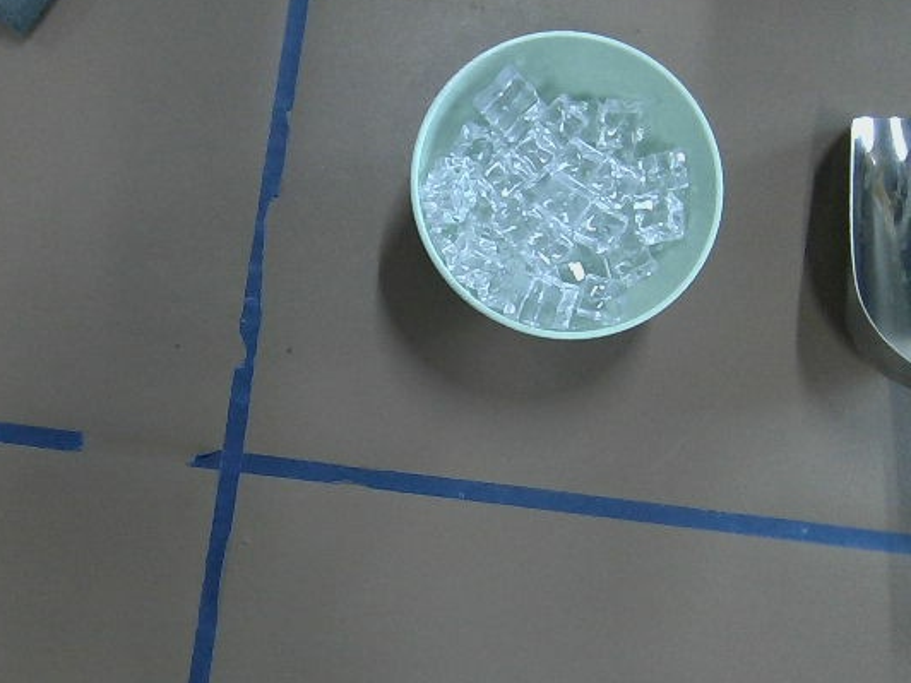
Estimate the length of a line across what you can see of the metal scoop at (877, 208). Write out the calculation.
Actual size ≈ 12.6 cm
Endpoints: (877, 117), (877, 367)
Apparent size = 367 - 117 = 250 px
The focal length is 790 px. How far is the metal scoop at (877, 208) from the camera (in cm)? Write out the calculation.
Distance = focal length × actual size / apparent size = 790 × 12.6 / 250 = 39.8 cm
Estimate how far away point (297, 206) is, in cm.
39.4
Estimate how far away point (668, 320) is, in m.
0.395
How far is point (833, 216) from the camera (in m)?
0.402
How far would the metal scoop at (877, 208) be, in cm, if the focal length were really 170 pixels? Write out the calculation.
Distance = focal length × actual size / apparent size = 170 × 12.6 / 250 = 8.6 cm
